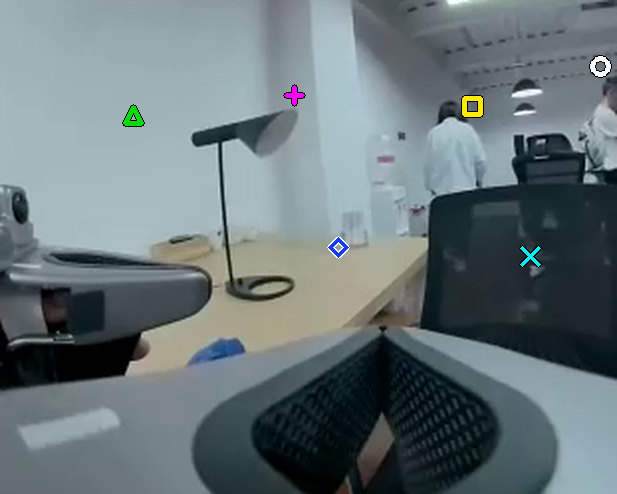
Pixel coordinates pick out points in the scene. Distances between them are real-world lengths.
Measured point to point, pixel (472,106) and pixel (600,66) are 2.29 m apart.
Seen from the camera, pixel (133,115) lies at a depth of 1.16 m.
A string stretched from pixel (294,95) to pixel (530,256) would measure 1.60 m.
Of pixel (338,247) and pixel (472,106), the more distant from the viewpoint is pixel (472,106).
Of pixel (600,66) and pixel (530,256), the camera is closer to pixel (530,256).
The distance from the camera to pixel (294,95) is 1.70 m.
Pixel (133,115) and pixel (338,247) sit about 1.02 m from each other.
